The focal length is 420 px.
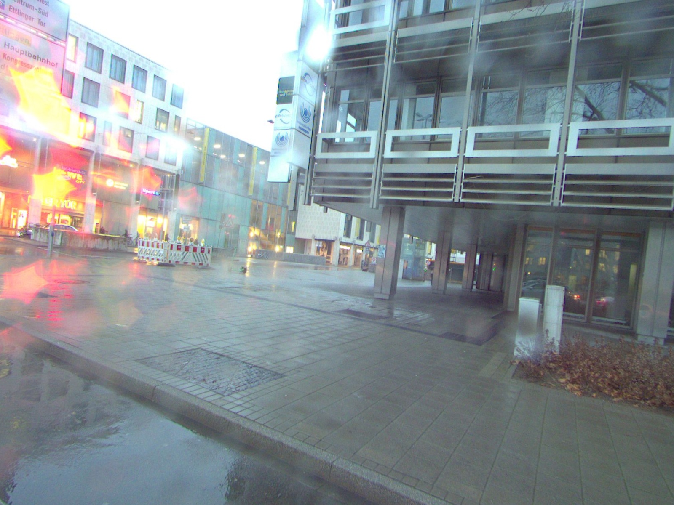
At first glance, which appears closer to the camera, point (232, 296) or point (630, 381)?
point (630, 381)

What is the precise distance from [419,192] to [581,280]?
20.4ft

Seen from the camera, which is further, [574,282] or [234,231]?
[234,231]

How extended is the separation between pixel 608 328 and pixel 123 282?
14443 mm

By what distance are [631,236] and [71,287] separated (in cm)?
1610

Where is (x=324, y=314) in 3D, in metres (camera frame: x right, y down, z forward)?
(-0.29, 1.38, 9.43)

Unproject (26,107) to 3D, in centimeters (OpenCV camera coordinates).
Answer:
(-740, -334, 997)

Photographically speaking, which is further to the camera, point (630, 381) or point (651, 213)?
point (651, 213)

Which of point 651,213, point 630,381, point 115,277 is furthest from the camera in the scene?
point 115,277

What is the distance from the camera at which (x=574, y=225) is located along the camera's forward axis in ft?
45.8

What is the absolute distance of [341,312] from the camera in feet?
34.1

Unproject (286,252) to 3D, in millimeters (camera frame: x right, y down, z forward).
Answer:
(-8182, 10, 67341)

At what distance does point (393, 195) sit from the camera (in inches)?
543

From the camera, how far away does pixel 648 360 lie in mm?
6210

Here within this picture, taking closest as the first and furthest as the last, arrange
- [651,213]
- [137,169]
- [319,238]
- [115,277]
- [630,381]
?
[630,381] < [651,213] < [115,277] < [137,169] < [319,238]

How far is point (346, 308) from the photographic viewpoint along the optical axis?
11.3 meters

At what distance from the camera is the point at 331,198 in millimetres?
14884

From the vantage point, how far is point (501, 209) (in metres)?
12.1

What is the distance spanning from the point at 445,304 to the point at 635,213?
623 cm

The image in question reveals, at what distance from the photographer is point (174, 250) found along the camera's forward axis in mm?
19298

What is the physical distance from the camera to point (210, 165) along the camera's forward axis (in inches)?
2430

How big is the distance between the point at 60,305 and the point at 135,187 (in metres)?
46.3

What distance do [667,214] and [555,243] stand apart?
12.9 ft
